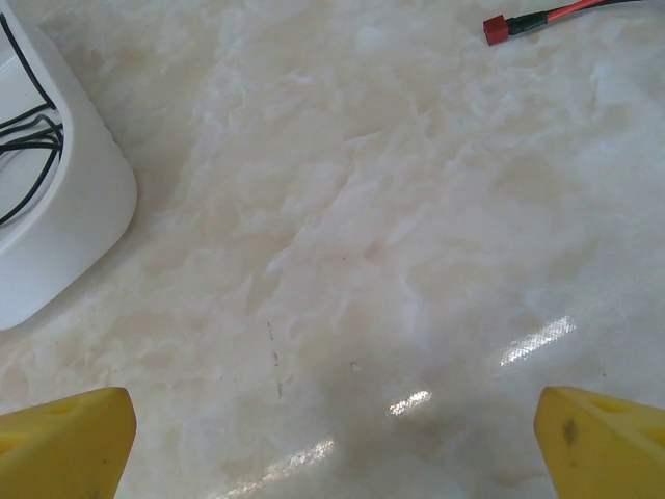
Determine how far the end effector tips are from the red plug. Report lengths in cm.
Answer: approximately 22.2 cm
